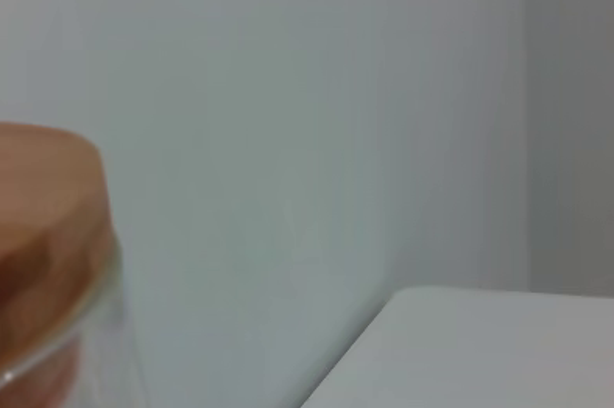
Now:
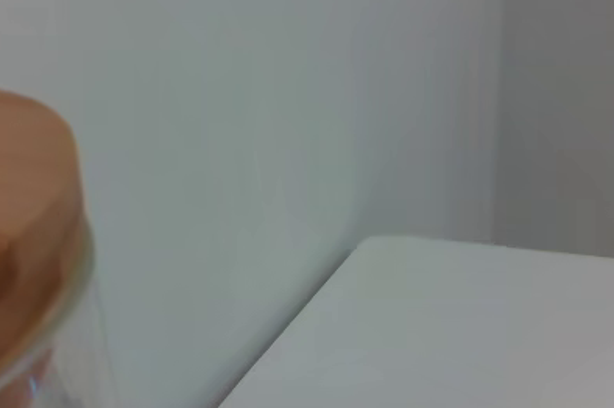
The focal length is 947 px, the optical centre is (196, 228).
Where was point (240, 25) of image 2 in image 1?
[265, 80]
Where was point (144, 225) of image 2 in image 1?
[177, 275]
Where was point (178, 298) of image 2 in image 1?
[214, 348]
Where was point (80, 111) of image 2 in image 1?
[112, 164]
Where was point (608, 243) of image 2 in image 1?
out of view
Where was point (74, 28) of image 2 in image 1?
[104, 85]
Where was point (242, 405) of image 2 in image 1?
out of view
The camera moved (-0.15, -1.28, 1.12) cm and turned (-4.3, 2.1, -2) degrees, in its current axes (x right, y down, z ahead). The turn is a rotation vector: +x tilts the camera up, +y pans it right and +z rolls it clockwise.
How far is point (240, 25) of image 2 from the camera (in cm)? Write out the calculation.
In image 1: (265, 80)
Lens distortion: small
With the camera's turn undone = (265, 80) rotated by (4.3, -2.1, 2) degrees = (237, 9)
Parallax in y = 9 − 25 = -16 px
Pixels from centre = 9 − 228 = -219 px
Depth = (focal length × move down − pixels from centre × move ahead) ÷ parallax = (947 × (-1.28) − (-219) × 1.12) ÷ (-16) = (-1212.16 − (-245.28)) ÷ (-16) = -966.88 ÷ (-16) = 60.4 cm
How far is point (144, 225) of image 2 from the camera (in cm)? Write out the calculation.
In image 1: (177, 275)
Lens distortion: small
With the camera's turn undone = (177, 275) rotated by (4.3, -2.1, 2) degrees = (142, 203)
Parallax in y = 203 − 225 = -22 px
Pixels from centre = 203 − 228 = -25 px
Depth = (focal length × move down − pixels from centre × move ahead) ÷ parallax = (947 × (-1.28) − (-25) × 1.12) ÷ (-22) = (-1212.16 − (-28)) ÷ (-22) = -1184.16 ÷ (-22) = 53.8 cm
